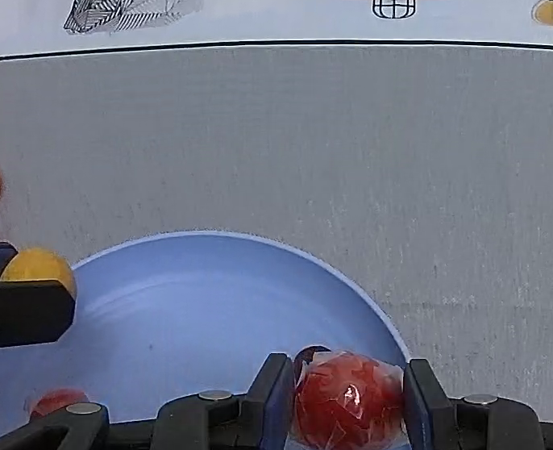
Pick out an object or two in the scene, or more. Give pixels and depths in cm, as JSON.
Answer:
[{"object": "red wrapped fruit", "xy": [349, 404], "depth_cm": 13.3}]

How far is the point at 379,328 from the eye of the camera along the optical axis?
23.7 centimetres

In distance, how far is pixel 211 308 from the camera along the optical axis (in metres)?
0.274

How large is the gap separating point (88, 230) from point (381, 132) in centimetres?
17.5

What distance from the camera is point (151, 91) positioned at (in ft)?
1.315

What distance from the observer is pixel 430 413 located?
103mm

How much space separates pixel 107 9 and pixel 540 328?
413 mm

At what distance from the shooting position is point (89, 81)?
0.420 metres

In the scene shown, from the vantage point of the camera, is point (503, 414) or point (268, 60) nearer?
point (503, 414)

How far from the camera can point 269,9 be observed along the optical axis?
1.456 ft

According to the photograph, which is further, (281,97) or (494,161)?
(281,97)

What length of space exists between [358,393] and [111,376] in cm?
16.0

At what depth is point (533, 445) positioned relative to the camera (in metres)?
0.078

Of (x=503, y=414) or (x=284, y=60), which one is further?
(x=284, y=60)

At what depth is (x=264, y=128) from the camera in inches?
14.17

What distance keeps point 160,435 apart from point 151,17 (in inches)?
17.00

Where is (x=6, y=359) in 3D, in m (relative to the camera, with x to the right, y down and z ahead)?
(-0.126, 0.061, 0.256)

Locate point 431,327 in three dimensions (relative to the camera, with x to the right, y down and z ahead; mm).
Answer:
(68, 46, 259)
